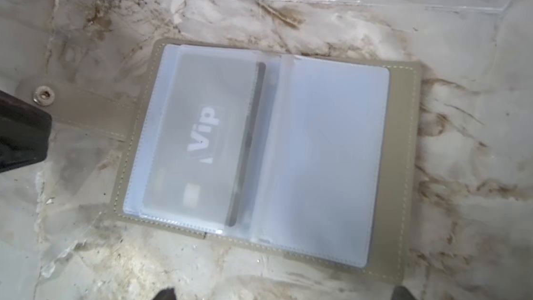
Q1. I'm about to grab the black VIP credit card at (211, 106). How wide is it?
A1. 2.2 in

